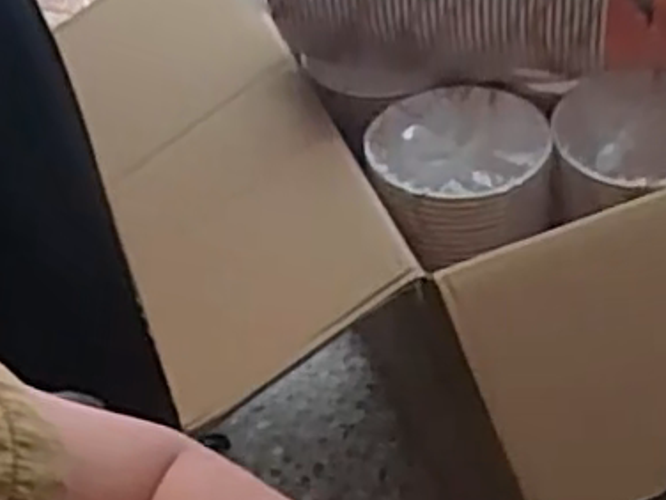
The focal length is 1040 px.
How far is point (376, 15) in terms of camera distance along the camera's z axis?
920mm

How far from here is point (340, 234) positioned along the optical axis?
0.914m

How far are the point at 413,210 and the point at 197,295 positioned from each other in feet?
0.825

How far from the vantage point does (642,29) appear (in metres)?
0.917

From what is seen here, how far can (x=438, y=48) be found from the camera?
938 millimetres

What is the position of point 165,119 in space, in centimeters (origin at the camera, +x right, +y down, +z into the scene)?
(-15.2, -12.3, 104.2)

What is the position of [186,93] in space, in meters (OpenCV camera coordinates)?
(-0.132, -0.148, 1.039)

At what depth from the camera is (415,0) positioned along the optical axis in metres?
0.904

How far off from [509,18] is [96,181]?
0.425 metres

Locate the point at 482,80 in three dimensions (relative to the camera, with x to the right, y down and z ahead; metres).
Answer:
(0.140, -0.157, 0.958)

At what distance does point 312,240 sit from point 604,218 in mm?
265

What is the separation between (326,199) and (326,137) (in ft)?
0.175

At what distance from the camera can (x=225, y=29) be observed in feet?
3.471

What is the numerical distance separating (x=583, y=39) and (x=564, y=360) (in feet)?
1.087

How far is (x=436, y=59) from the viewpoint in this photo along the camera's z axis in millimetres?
950

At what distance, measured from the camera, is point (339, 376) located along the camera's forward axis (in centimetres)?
130.5

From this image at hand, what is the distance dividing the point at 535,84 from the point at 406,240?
20.1 centimetres

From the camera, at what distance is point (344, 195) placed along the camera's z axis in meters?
0.904
